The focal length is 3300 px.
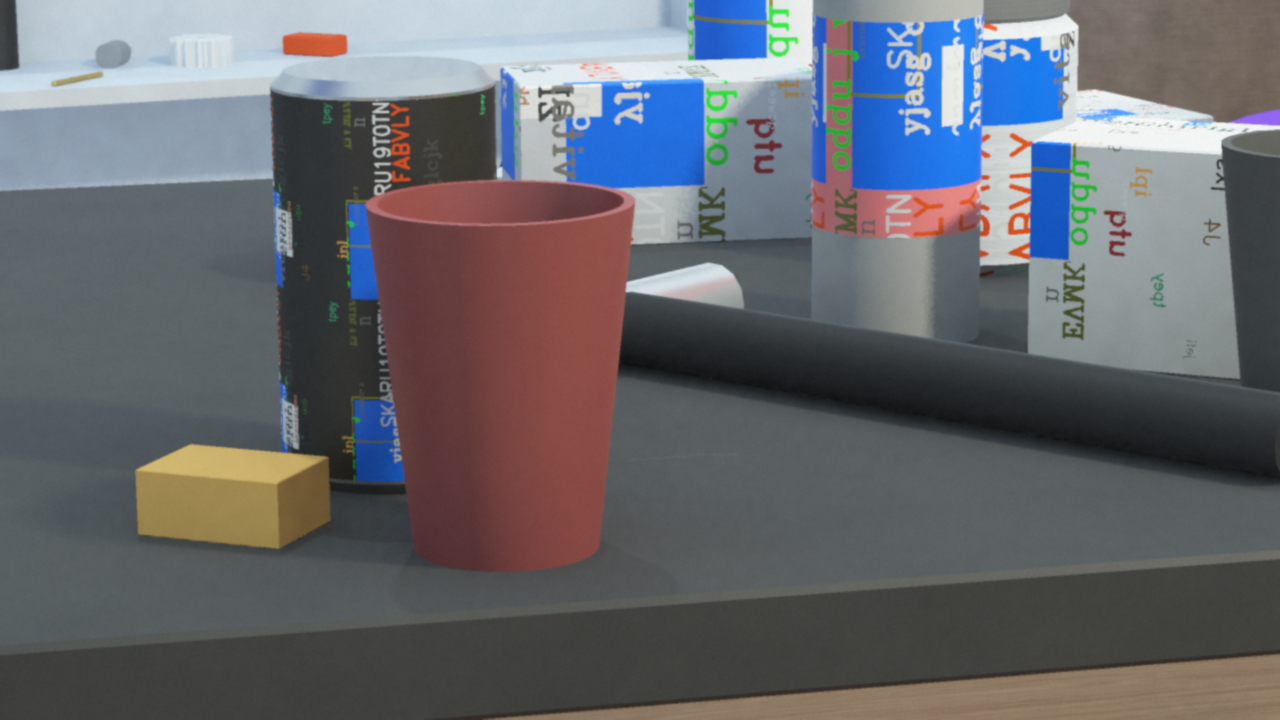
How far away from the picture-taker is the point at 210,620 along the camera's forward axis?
33.39 inches

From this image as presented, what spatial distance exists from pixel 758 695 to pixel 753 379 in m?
0.228

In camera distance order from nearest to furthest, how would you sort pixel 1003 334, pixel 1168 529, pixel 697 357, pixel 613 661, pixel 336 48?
pixel 613 661 → pixel 1168 529 → pixel 697 357 → pixel 1003 334 → pixel 336 48

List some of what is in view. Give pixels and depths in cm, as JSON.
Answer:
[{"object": "cup", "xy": [503, 362], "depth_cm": 87.0}, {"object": "block", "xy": [233, 496], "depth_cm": 91.5}]

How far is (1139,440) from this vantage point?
3.261ft

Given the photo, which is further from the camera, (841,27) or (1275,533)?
(841,27)

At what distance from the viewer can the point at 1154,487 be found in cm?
97.0

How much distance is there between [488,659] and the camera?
0.857 metres

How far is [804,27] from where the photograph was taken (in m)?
1.457

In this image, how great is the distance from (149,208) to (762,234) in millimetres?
283

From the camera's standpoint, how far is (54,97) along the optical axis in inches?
103.61

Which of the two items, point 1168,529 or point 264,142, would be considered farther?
point 264,142

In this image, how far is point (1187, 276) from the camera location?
3.625 feet

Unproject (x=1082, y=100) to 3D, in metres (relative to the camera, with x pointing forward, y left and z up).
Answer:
(1.491, -0.200, 0.117)

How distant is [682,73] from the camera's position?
4.493 feet

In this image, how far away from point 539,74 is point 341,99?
0.433 meters

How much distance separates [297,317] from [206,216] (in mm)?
479

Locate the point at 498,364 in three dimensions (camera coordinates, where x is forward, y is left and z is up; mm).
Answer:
(870, 37, -1)
